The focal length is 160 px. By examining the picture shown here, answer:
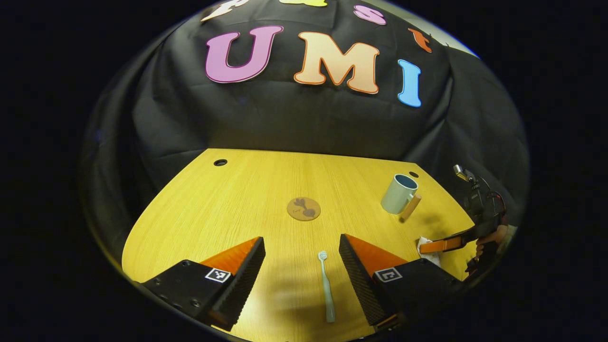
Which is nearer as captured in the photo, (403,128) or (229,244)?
(229,244)

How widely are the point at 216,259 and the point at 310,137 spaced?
1.897ft

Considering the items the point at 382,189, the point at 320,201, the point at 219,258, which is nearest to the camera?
the point at 219,258

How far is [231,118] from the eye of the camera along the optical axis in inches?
20.07

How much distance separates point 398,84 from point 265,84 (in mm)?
560

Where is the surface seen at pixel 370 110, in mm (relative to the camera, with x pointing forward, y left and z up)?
(535, -277, 308)

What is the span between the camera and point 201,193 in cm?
34.9

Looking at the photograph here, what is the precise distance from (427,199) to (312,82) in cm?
63.6

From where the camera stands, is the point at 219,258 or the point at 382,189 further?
the point at 382,189

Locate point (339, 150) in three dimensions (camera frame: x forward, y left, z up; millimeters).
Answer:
(646, -157, 127)

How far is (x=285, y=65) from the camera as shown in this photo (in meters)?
0.40

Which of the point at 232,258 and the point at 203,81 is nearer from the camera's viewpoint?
the point at 232,258

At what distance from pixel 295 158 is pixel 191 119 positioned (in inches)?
19.53

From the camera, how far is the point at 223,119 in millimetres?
509

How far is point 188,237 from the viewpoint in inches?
8.95

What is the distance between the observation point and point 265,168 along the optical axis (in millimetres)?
502

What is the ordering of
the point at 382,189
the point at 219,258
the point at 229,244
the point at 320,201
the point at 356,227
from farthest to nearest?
the point at 382,189 > the point at 320,201 > the point at 356,227 > the point at 229,244 > the point at 219,258

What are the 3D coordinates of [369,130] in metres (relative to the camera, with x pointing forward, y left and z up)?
(0.594, -0.285, 0.225)

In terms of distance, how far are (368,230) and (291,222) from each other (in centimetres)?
17.5

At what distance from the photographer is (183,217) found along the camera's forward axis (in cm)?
26.7

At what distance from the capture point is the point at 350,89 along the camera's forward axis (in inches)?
18.79

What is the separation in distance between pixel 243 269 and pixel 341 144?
0.63 m

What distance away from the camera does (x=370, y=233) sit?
29.3cm
